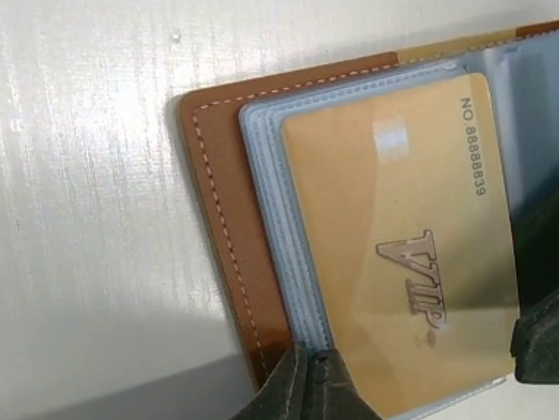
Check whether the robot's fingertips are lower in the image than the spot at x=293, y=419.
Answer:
No.
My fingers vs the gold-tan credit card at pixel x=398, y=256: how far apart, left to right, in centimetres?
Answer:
Right 2.1 centimetres.
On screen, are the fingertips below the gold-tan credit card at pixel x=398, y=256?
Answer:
Yes.
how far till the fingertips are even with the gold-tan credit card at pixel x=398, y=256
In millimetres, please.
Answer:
20 millimetres.
